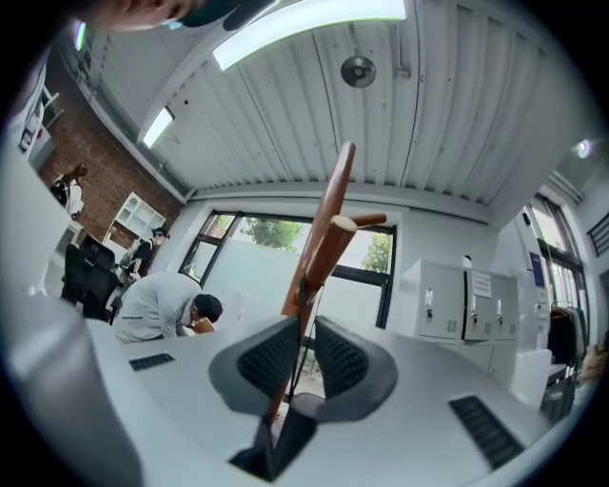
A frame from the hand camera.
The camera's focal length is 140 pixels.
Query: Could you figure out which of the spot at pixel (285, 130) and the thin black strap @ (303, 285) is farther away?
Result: the spot at pixel (285, 130)
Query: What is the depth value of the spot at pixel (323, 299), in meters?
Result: 1.523 m
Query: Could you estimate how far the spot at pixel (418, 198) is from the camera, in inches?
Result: 53.5 in
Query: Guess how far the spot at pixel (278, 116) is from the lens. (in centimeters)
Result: 119.6 cm
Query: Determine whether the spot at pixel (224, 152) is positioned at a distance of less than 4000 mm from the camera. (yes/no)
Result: yes
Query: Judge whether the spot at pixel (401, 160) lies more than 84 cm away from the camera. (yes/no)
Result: yes
